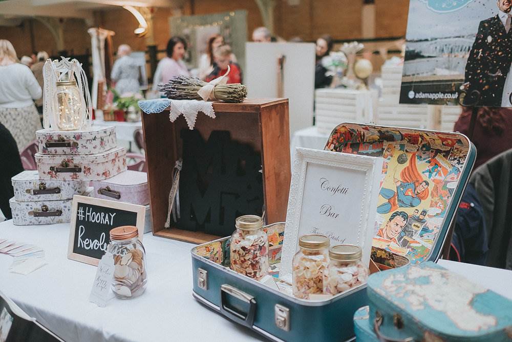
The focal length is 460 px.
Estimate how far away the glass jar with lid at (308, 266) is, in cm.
91.2
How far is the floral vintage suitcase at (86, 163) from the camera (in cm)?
165.7
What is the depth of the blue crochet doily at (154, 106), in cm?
145.5
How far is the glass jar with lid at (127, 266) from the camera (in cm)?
109.5
